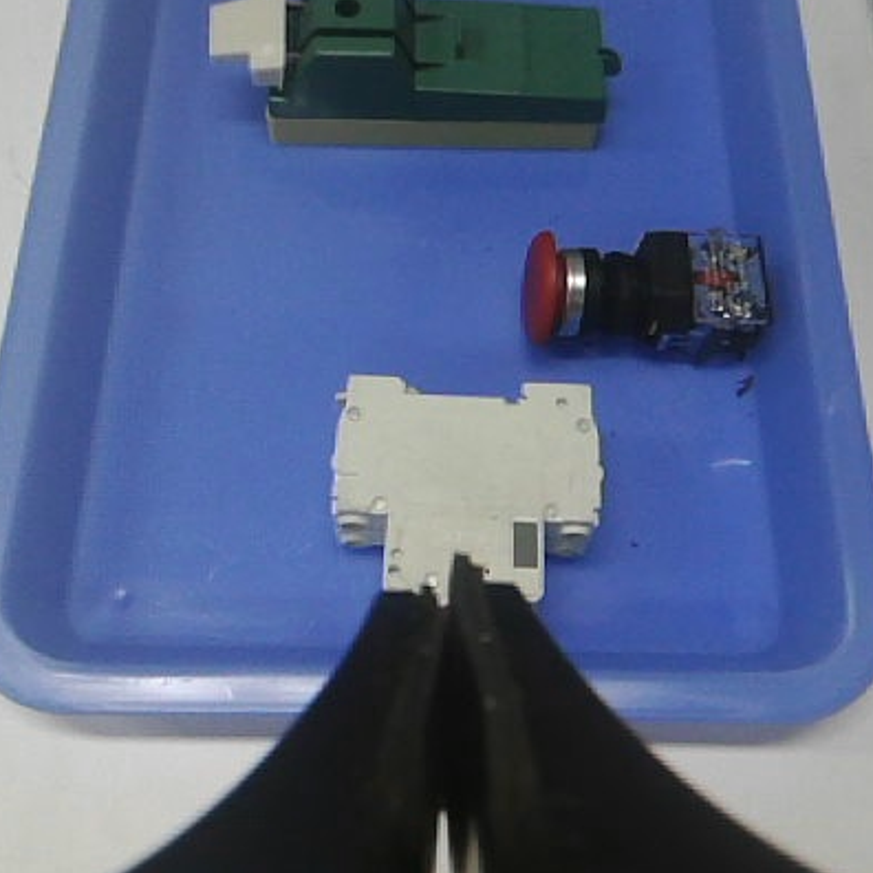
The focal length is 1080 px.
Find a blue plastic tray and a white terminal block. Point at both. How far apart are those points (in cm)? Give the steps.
Blue plastic tray: at (181, 660), depth ~ 30.1 cm
White terminal block: at (466, 492), depth ~ 30.7 cm
Difference across the image ~ 9.1 cm
Depth difference = 30.7 - 30.1 = 0.6 cm
Straight-line distance = sqrt(difference across the image**2 + depth difference**2) = sqrt(9.1**2 + 0.6**2) = 9.1 cm
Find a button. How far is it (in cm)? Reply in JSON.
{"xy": [647, 294], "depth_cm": 34.6}
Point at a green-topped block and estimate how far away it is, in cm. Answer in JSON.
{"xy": [433, 67], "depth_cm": 37.7}
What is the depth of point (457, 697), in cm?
10.7
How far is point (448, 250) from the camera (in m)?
0.383
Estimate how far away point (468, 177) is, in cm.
39.5
